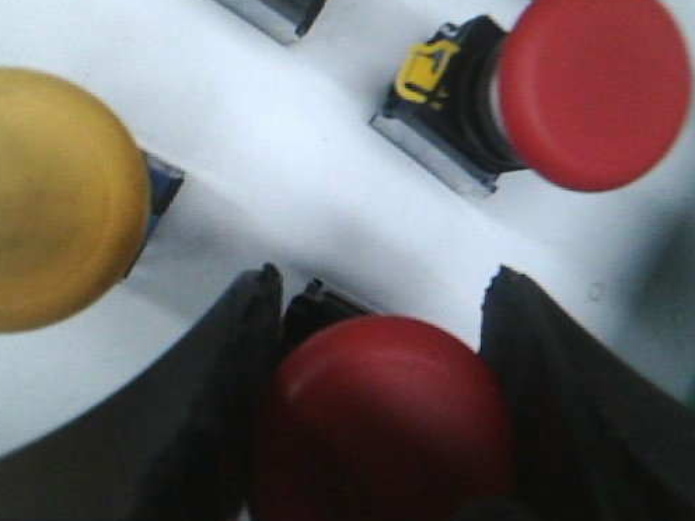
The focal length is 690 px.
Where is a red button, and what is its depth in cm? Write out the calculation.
Location: (383, 416)
Endpoints: (261, 422), (507, 422)
Span in pixels = 507 - 261 = 246 px
Physical span ≈ 3.6 cm
Distance from the camera = focal length * physical span / span in pixels = 690 * 3.6 / 246 = 10.1 cm
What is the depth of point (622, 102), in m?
0.121
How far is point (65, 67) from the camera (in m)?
0.168
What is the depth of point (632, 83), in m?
0.122
